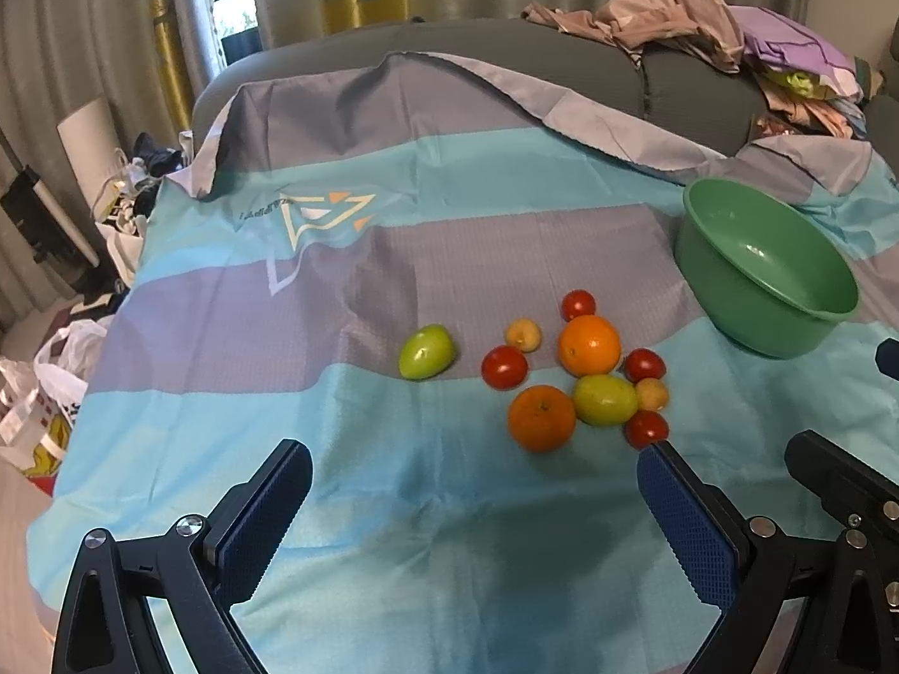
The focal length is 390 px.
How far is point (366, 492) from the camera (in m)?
0.206
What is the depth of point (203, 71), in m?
0.635
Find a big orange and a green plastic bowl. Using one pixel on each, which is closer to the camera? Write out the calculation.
Big orange: pixel (588, 342), depth: about 25.9 cm
Green plastic bowl: pixel (783, 270), depth: about 34.1 cm
Compare the depths: 25.9 < 34.1
Closer to the camera: big orange
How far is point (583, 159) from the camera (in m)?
0.517
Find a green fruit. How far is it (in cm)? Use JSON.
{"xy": [606, 399], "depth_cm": 23.8}
